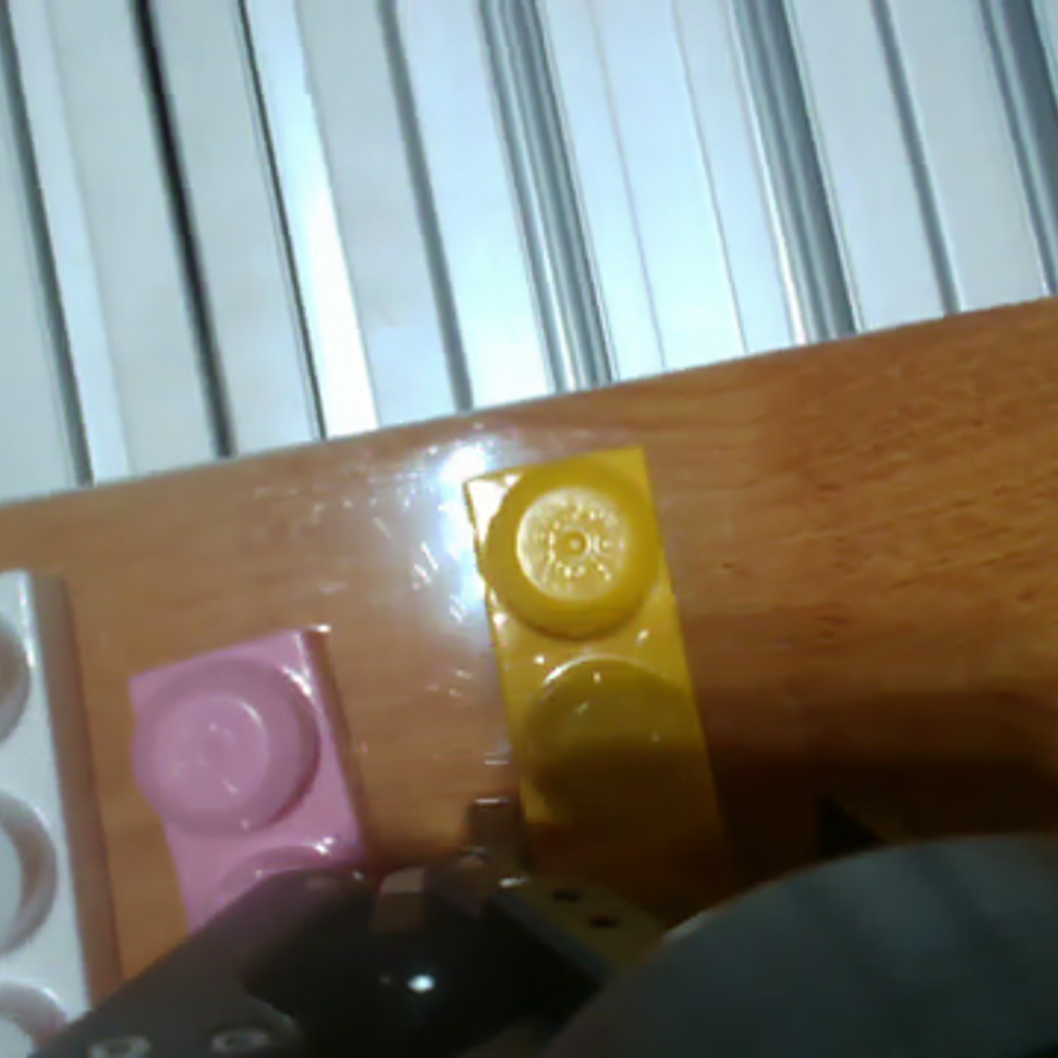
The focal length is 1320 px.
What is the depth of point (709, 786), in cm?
20.6
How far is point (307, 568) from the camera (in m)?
0.241
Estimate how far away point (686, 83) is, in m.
0.247
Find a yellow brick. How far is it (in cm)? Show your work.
Location: (574, 562)
Edge pixels: (506, 703), (684, 667)
Size in the image = sqrt((684 - 506)^2 + (703 - 667)^2) = 182 px
True size: about 3.0 cm
Depth = focal length * true size / size in the image = 1320 * 3.0 / 182 = 21.8 cm
